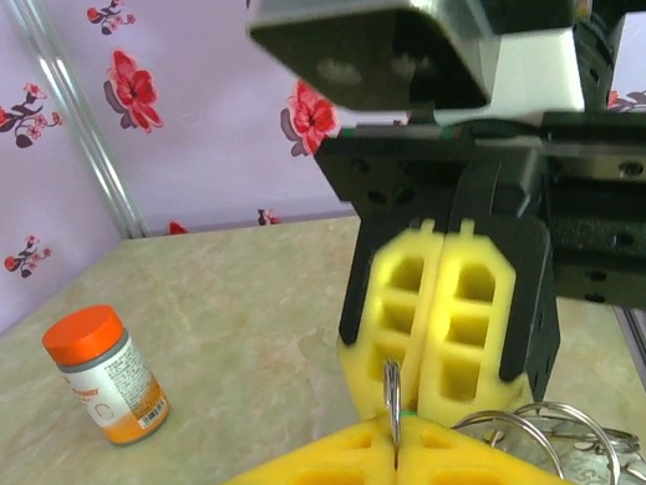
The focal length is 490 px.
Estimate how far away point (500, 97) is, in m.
0.146
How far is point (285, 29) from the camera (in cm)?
8.8
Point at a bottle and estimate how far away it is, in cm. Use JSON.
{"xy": [90, 347], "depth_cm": 35.7}
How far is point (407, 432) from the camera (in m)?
0.083
